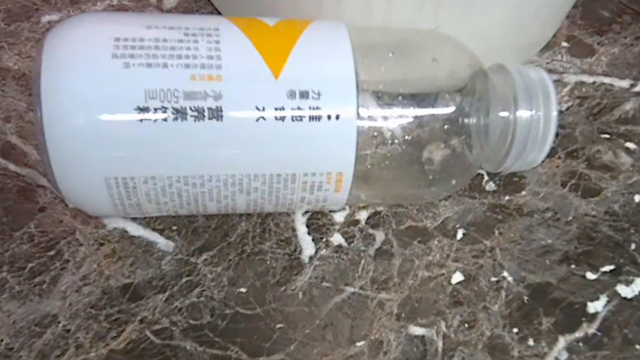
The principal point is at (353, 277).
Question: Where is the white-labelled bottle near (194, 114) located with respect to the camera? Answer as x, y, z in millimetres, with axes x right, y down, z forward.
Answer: (-48, -47, 192)

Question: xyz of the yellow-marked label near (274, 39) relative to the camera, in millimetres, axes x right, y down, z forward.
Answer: (-22, -72, 195)

